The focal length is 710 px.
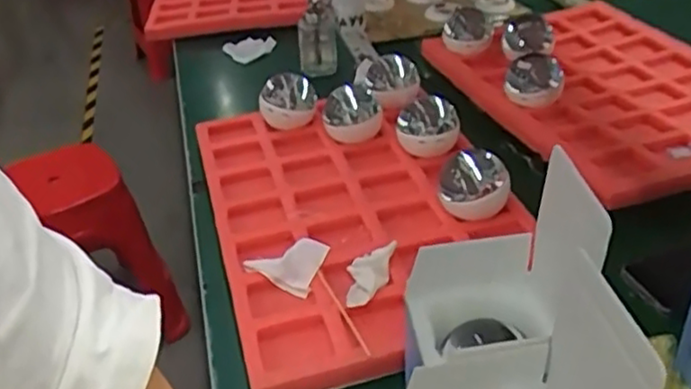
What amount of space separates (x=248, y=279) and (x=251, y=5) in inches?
32.44

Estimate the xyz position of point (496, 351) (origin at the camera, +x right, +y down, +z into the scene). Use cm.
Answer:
(9.3, 9.7, 44.1)

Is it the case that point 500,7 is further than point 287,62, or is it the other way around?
point 500,7

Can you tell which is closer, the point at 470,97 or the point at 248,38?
the point at 470,97

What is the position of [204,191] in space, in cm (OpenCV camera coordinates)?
(-17.6, -0.4, 88.8)

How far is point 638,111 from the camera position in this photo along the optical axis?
0.97 m

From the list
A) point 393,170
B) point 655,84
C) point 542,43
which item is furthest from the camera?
point 542,43

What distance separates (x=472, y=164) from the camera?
740 mm

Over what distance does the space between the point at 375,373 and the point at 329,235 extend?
0.20 m

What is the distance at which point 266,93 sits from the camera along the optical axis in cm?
94.6

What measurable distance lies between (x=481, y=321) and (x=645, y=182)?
0.37 metres

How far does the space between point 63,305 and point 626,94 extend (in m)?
0.90

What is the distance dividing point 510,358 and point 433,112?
46.8 centimetres

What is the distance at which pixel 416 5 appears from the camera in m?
1.43

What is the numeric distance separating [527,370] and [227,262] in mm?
388

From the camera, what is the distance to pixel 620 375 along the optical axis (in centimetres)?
36.1

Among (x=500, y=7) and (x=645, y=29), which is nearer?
(x=645, y=29)

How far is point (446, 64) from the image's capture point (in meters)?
1.11

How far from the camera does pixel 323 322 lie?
2.191 ft

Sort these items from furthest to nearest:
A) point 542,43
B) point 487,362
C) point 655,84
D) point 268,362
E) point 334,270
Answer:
point 542,43, point 655,84, point 334,270, point 268,362, point 487,362

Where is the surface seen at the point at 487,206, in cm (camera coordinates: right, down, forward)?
(15.1, 1.3, 75.9)

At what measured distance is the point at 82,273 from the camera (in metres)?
0.28

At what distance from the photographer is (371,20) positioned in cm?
144.9
